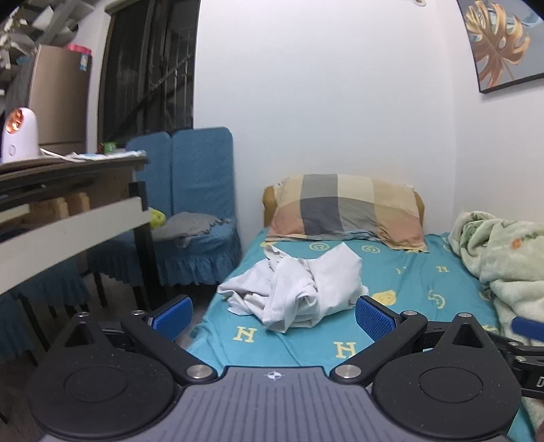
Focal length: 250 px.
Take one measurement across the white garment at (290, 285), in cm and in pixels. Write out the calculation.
Actual span ~ 30.3 cm
Opposite edges: (227, 298), (360, 271)
Span in the image = sqrt((360 - 227)**2 + (298 - 271)**2) = 136 px
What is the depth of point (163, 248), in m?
1.004
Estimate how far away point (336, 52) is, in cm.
108.2
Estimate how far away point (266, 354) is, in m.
0.412
